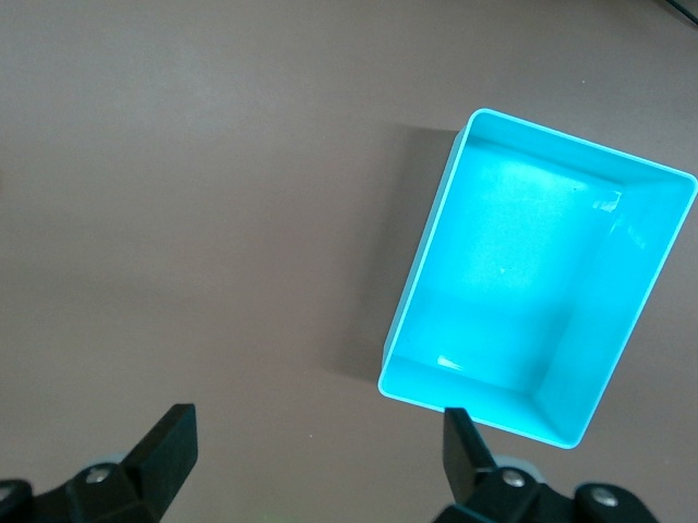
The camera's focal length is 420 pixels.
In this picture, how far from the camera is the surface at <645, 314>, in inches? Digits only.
21.4
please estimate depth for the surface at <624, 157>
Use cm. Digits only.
41.3
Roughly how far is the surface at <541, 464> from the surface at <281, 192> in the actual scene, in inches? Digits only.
20.4
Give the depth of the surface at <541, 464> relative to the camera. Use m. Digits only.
0.588
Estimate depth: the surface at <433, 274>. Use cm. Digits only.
54.2
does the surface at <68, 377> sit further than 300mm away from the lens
yep
